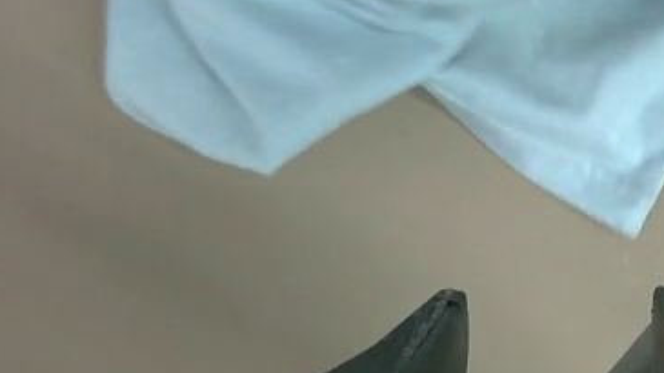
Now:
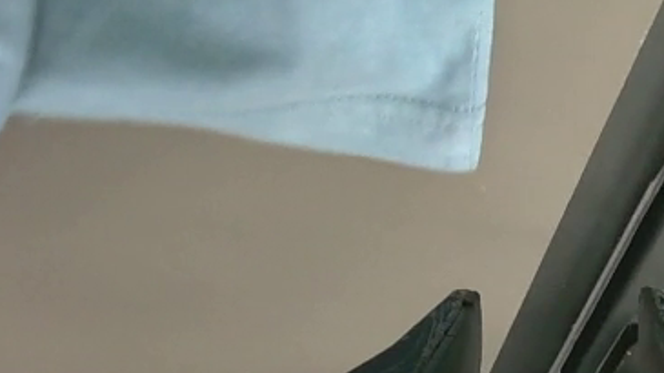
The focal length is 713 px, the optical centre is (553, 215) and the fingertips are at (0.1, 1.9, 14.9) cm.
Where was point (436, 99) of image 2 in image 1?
[630, 180]
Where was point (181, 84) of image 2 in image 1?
[517, 101]
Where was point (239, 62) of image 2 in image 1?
[553, 102]
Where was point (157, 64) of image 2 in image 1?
[509, 85]
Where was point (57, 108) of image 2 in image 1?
[451, 84]
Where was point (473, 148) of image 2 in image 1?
[640, 220]
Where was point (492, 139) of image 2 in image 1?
[649, 224]
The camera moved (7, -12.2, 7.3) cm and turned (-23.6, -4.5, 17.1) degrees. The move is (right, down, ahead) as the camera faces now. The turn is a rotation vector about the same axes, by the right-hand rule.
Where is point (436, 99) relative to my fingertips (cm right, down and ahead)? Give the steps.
Same point in image 1: (630, 180)
Lens distortion: small
With the camera's turn undone = (630, 180) rotated by (23.6, 4.5, -17.1) degrees = (637, -172)
Parallax in y = -172 - 99 = -271 px
Pixels from centre = -172 - 215 = -387 px
Depth = (focal length · move down - pixels from centre · move ahead) / parallax = (713 · (-12.2) - (-387) · 7.3) / (-271) = (-8698.6 - (-2825.1)) / (-271) = -5873.5 / (-271) = 21.7 cm
Right of the camera = (x - centre x) · depth / focal length = (436 - 553) · 21.7 / 713 = -3.6 cm
Down from the camera = (y - centre y) · depth / focal length = (99 - 215) · 21.7 / 713 = -3.5 cm
From the fingertips = (right, down, depth) - fingertips = (-3.6, -3.5, 21.7) - (0.1, 1.9, 14.9) = (-3.7, -5.4, 6.8) cm
Between the fingers? no
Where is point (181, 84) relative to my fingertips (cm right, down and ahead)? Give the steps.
Same point in image 1: (517, 101)
Lens distortion: small
With the camera's turn undone = (517, 101) rotated by (23.6, 4.5, -17.1) degrees = (486, -226)
Parallax in y = -226 - 84 = -310 px
Pixels from centre = -226 - 215 = -441 px
Depth = (focal length · move down - pixels from centre · move ahead) / parallax = (713 · (-12.2) - (-441) · 7.3) / (-310) = (-8698.6 - (-3219.3)) / (-310) = -5479.3 / (-310) = 17.7 cm
Right of the camera = (x - centre x) · depth / focal length = (181 - 553) · 17.7 / 713 = -9.2 cm
Down from the camera = (y - centre y) · depth / focal length = (84 - 215) · 17.7 / 713 = -3.3 cm
From the fingertips = (right, down, depth) - fingertips = (-9.2, -3.3, 17.7) - (0.1, 1.9, 14.9) = (-9.3, -5.2, 2.8) cm
Between the fingers? no
